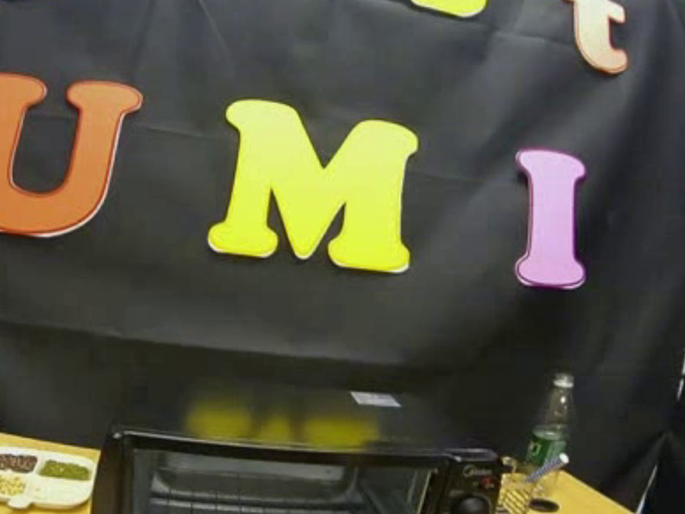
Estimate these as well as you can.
The black electric oven seen at (290,504) or point (221,189): which one is farther away from the camera? Answer in a sentence. -> In terms of distance to the camera, between the black electric oven seen at (290,504) and point (221,189) the larger belongs to point (221,189).
What distance is the snack dish seen at (30,476) from the camera at? Answer in a sentence. -> The distance between the lens and the snack dish seen at (30,476) is 0.527 m.
Say the depth of point (406,265). Answer in a sentence. -> Point (406,265) lies at roughly 0.952 m from the camera.
Point (440,481) vs point (126,320): is the first one nearer the camera? Answer yes or no. -> Yes
How far is the snack dish seen at (30,476) from point (281,73)? Answer in a sentence. -> The distance from the snack dish seen at (30,476) to point (281,73) is 0.800 m.
How far away from the viewer does point (76,103) sit? Answer in a sentence. -> The distance from the camera to point (76,103) is 0.808 m.
